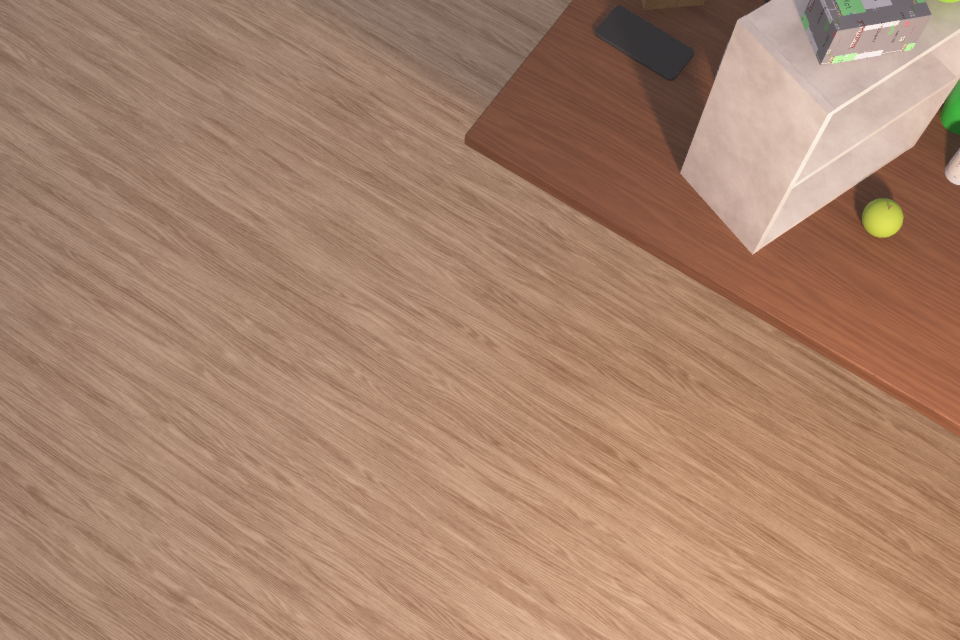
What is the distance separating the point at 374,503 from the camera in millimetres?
2474

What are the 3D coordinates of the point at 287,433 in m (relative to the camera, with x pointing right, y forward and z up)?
(-0.391, 2.525, -0.231)

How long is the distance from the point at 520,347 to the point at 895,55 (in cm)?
119.3

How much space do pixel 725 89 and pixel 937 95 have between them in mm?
381

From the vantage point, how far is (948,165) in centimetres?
196.9

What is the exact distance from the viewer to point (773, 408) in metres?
2.600

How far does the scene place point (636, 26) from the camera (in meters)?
2.061

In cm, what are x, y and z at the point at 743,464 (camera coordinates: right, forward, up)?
(54.0, 254.5, -29.6)

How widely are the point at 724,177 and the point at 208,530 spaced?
124.0 cm

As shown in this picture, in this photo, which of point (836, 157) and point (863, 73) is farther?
point (836, 157)

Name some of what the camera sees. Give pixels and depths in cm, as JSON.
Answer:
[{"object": "phone", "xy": [644, 43], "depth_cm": 204.7}]

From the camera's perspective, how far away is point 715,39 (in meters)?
2.068

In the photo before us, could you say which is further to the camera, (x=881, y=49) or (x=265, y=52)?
(x=265, y=52)

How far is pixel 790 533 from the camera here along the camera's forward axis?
2490 mm

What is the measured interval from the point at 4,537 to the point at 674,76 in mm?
1535

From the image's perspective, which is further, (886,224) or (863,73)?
(886,224)

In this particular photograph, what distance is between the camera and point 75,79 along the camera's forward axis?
2.852 m

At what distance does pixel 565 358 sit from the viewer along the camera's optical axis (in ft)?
8.608
